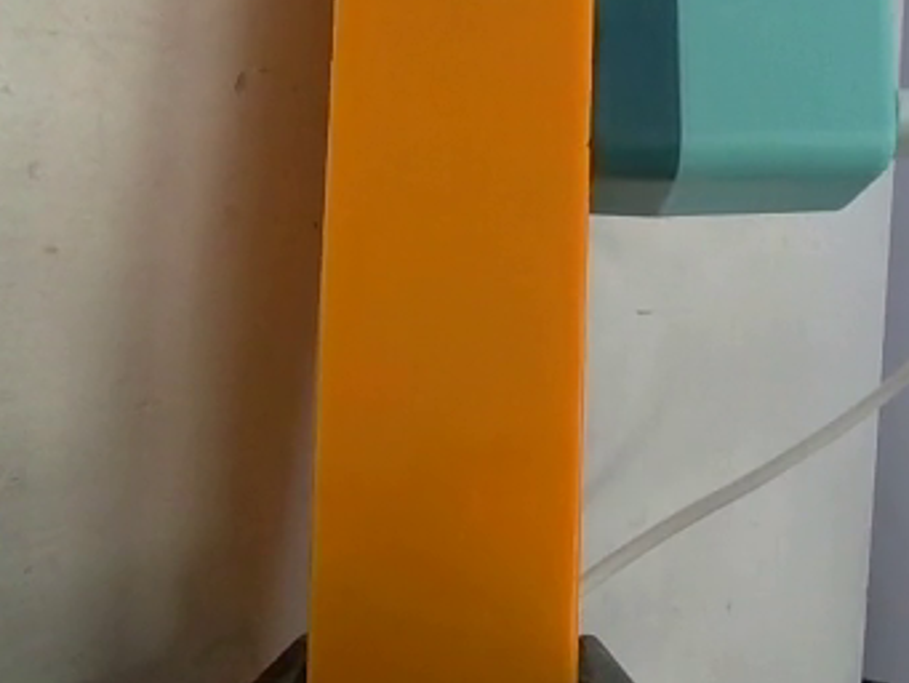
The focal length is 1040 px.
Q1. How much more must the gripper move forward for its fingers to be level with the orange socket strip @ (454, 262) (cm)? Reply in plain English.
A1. The approach-axis offset between the TCP and the orange socket strip @ (454, 262) is 1.8cm.

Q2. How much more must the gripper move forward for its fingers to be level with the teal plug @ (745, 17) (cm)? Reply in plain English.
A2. The approach-axis offset between the TCP and the teal plug @ (745, 17) is 6.2cm.

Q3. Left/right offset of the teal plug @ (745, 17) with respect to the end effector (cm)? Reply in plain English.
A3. The sideways correction needed to align the end effector with the teal plug @ (745, 17) is 4.1cm right.

